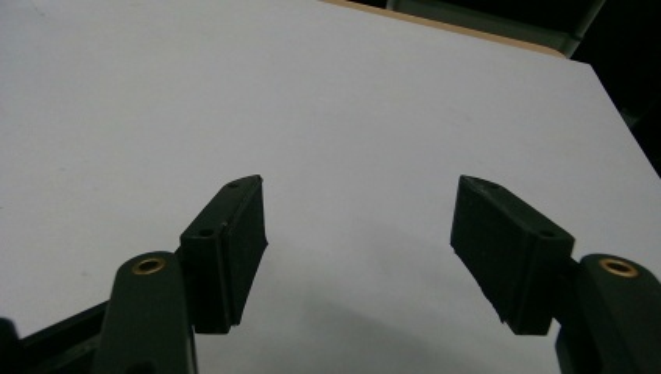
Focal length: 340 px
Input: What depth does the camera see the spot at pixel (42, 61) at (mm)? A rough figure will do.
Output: 273 mm.
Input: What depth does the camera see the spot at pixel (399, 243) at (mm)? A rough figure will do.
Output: 191 mm.
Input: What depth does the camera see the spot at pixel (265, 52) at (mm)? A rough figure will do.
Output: 326 mm.
